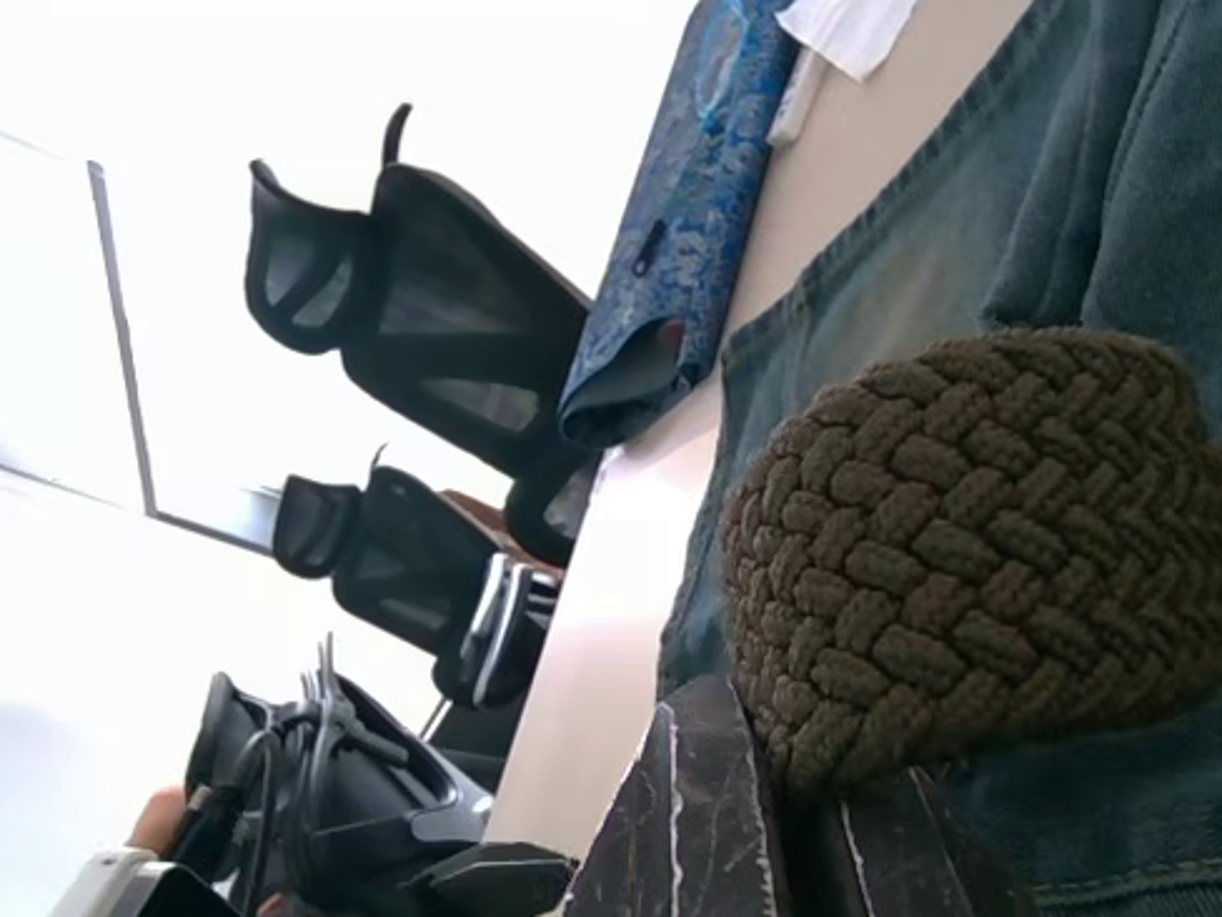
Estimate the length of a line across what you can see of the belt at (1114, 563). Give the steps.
Actual span ≈ 3.1 cm
Opposite edges: (1078, 332), (1139, 724)
Span in the image = √((1139 - 1078)² + (724 - 332)²) = 397 px
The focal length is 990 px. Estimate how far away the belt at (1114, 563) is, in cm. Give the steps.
Depth = focal length · actual span / span in the image = 990 · 3.1 / 397 = 7.7 cm
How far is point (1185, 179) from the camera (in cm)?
20.6
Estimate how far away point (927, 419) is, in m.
0.07
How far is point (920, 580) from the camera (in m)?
0.07
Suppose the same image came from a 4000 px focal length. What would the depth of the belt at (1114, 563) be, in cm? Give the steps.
Depth = focal length · actual span / span in the image = 4000 · 3.1 / 397 = 31.2 cm
